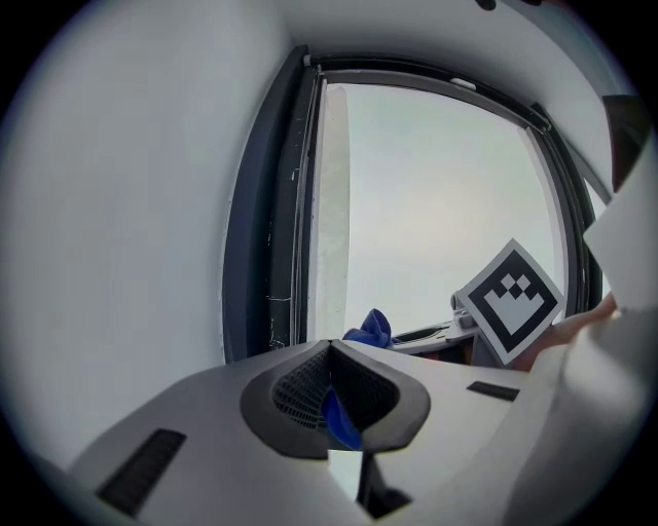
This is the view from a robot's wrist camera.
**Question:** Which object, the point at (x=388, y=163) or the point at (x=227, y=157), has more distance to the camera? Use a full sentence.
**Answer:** Looking at the point at (x=388, y=163) and the point at (x=227, y=157), the one further back is the point at (x=388, y=163).

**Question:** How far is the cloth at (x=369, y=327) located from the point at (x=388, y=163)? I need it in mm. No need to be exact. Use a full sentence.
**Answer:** The straight-line distance between the cloth at (x=369, y=327) and the point at (x=388, y=163) is 308 mm.

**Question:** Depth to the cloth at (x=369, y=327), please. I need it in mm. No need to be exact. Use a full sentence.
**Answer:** From where the picture was taken, the cloth at (x=369, y=327) is about 167 mm away.

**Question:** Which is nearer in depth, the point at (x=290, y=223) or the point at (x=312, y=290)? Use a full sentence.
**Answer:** Between the point at (x=290, y=223) and the point at (x=312, y=290), the lens is nearest to the point at (x=290, y=223).

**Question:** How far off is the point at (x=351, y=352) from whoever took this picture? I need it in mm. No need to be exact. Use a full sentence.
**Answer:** The distance between the camera and the point at (x=351, y=352) comes out to 86 mm.

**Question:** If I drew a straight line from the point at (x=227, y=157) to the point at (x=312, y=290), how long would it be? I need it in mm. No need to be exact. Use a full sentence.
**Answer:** The vector from the point at (x=227, y=157) to the point at (x=312, y=290) has a length of 223 mm.

